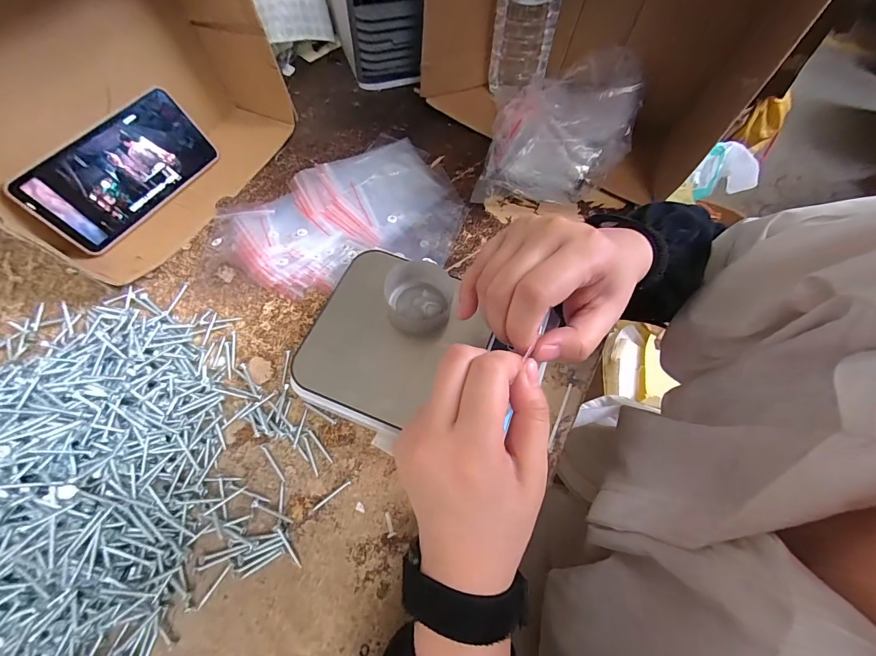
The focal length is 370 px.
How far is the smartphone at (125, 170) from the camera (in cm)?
36.0
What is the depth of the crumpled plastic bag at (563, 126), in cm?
42.2
